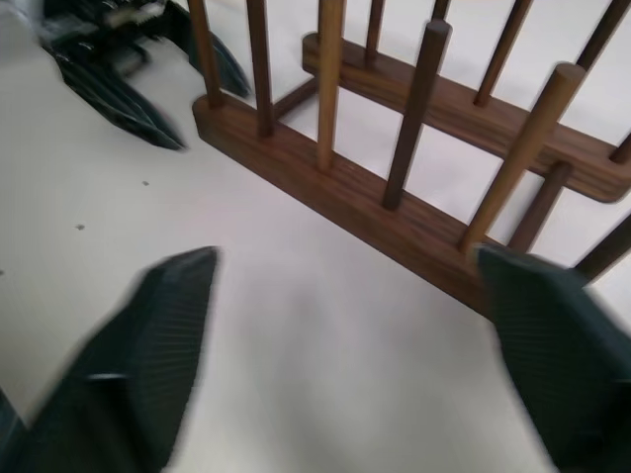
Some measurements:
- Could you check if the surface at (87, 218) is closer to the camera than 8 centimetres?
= No
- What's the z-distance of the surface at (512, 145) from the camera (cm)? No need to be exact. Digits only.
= 13
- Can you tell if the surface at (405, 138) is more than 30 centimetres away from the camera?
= No
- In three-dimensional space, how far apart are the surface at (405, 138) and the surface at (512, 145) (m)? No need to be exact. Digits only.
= 0.04
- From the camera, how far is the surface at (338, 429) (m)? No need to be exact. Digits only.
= 0.14
